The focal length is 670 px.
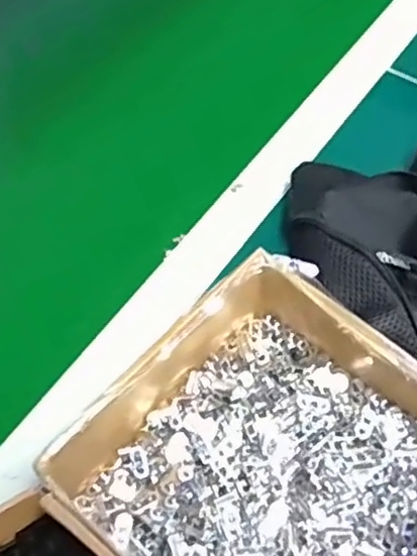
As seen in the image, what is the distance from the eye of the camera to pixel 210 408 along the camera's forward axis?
17.29 inches

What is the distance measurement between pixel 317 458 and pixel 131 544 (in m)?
0.126

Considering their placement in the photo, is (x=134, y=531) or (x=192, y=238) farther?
(x=192, y=238)

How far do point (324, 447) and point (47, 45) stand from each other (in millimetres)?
1037

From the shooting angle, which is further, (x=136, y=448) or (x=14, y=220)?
(x=14, y=220)

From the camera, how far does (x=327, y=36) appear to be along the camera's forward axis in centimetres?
143.6

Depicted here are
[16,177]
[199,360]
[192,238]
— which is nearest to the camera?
[199,360]

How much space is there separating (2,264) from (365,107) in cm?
86.7

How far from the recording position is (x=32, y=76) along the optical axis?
4.138 ft

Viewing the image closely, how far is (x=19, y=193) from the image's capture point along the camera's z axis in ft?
4.283

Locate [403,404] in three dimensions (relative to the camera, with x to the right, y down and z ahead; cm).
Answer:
(12.9, 8.4, 42.8)

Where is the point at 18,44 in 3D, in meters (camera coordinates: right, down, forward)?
(-0.328, -0.400, 1.239)

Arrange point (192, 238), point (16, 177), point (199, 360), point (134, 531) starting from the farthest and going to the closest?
point (16, 177) > point (192, 238) > point (199, 360) > point (134, 531)

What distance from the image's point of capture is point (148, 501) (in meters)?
0.410

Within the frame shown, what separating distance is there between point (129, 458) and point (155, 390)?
1.84 inches

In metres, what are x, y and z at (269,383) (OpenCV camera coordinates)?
(0.041, 0.073, 0.447)

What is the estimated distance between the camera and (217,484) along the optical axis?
0.407m

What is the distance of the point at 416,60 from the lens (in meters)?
0.652

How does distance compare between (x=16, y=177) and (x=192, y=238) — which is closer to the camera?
(x=192, y=238)

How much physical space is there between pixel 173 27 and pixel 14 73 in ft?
1.001

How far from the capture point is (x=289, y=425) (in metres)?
0.424

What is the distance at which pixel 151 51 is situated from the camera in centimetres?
130.1

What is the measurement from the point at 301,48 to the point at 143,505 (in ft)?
3.967
